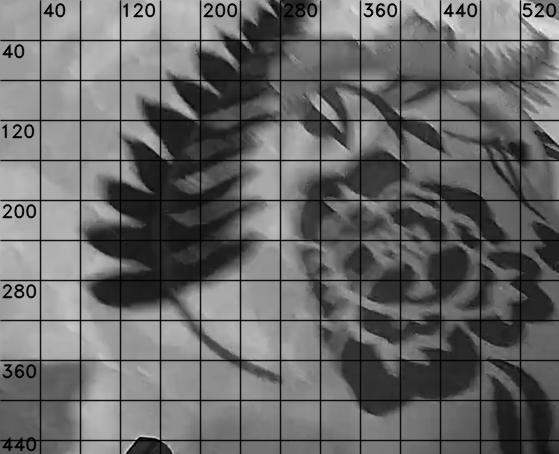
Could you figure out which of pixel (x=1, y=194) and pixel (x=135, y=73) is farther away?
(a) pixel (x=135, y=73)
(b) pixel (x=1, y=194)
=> a
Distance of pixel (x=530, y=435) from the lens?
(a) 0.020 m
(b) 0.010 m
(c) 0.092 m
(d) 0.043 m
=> c
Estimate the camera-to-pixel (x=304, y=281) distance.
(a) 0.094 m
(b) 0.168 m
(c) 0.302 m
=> b
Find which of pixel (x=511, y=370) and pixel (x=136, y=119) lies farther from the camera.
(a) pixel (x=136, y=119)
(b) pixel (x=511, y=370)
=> a
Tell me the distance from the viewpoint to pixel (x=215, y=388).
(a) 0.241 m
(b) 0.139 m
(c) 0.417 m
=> b
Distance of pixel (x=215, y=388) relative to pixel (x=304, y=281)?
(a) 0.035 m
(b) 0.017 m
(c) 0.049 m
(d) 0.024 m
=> c
